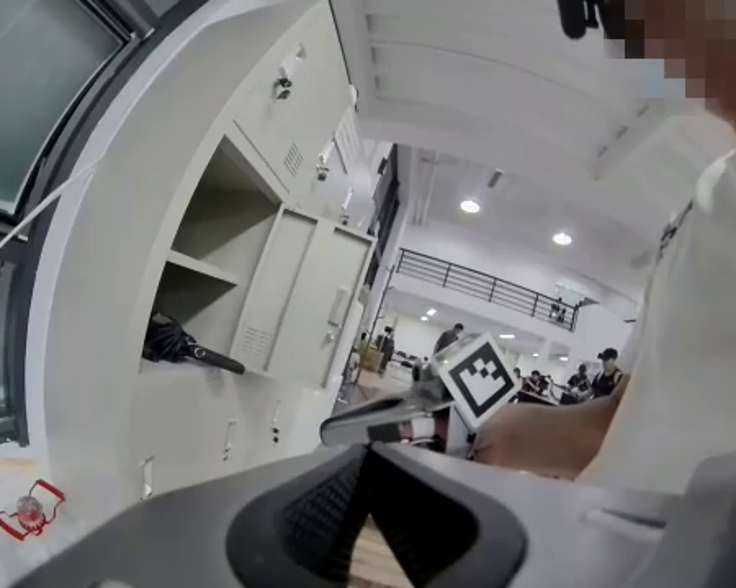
The additional distance from the camera to point (439, 236), beyond the locker at (308, 108), is 6.01 m.
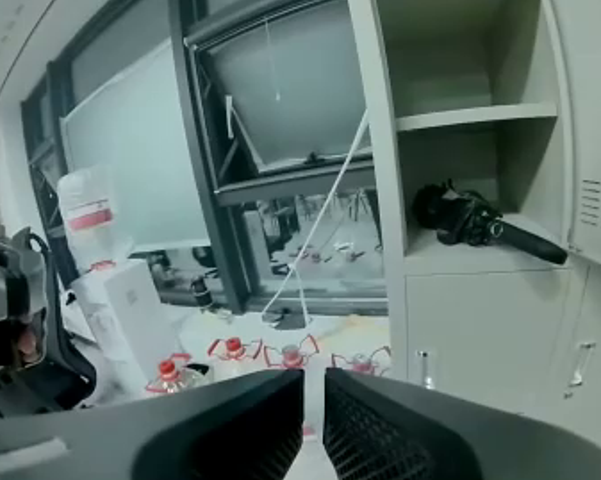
The additional distance from the camera to the umbrella at (487, 222), beyond point (143, 436), is 0.30 m.
